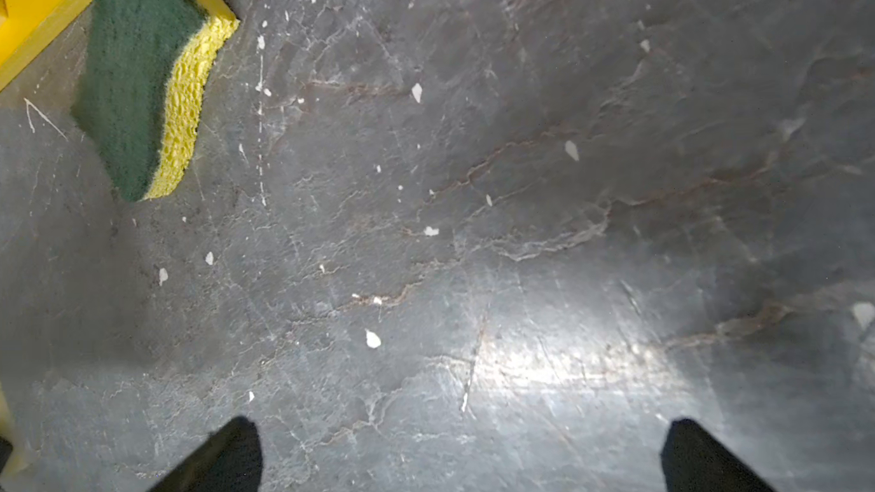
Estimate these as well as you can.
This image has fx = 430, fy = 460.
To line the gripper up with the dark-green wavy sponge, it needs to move 14.7 centimeters to the left.
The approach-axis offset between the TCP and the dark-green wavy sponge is 14.1 centimeters.
